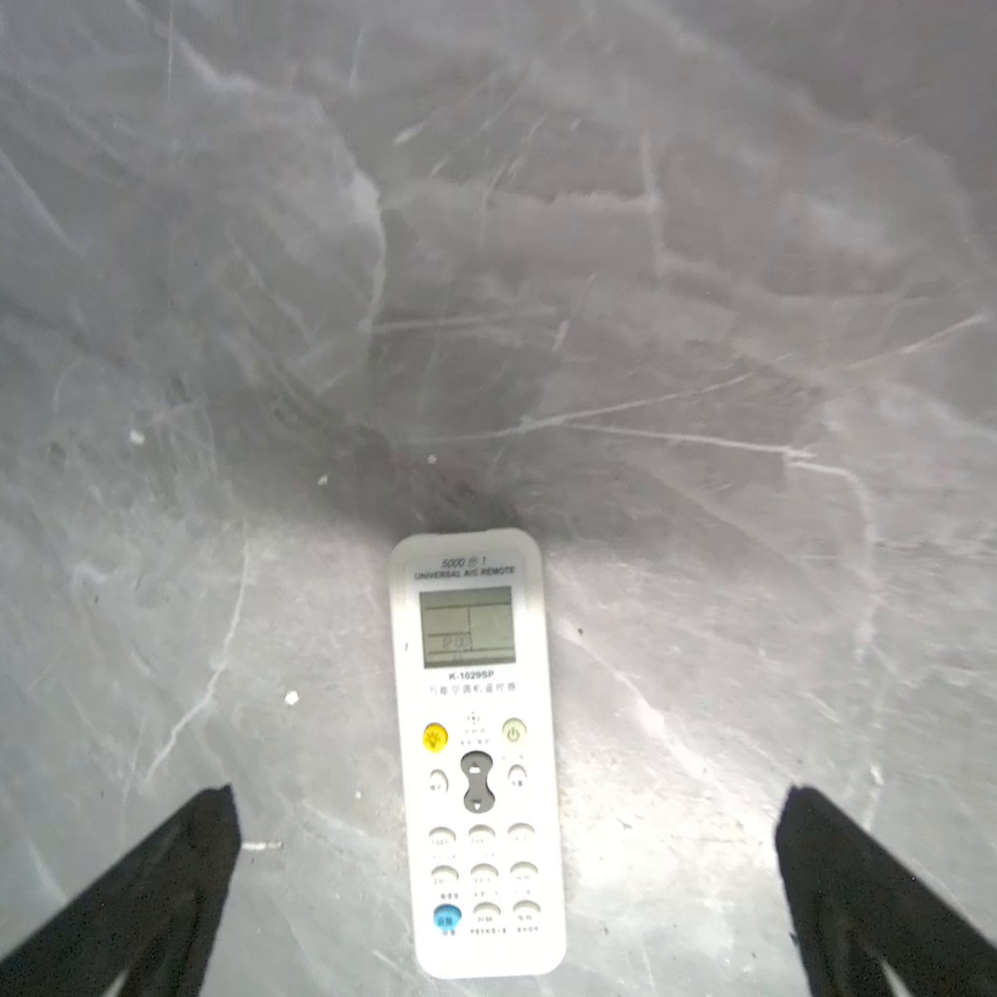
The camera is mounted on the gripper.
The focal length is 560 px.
Q: With 3 cm more along my pointing direction, would I still be short of the remote control at (475,749)? Answer yes or no.
A: yes
Q: Need to know: does aligning with the remote control at (475,749) require a leftward move of the jaws? Answer yes or no.
A: yes
